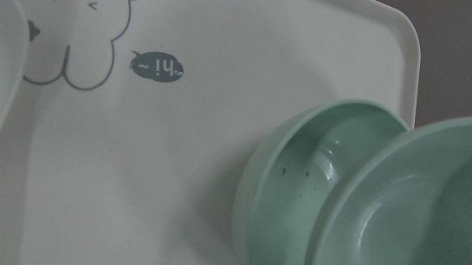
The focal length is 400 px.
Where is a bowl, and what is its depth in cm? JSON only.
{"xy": [295, 168], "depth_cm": 25.9}
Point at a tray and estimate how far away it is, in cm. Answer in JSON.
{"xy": [179, 41], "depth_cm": 22.7}
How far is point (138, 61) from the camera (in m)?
0.214
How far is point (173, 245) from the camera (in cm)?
22.1
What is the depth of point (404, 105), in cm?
32.7
